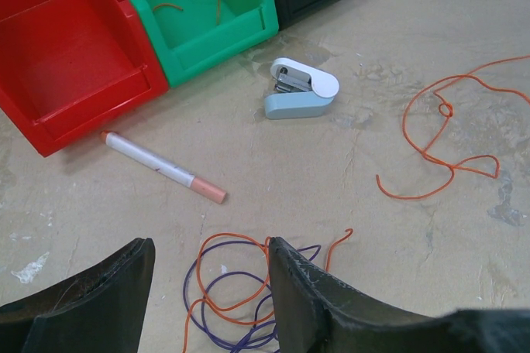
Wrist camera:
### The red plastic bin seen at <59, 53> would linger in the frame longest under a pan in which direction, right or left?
Left.

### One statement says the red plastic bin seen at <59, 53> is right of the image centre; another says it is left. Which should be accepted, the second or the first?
The second.

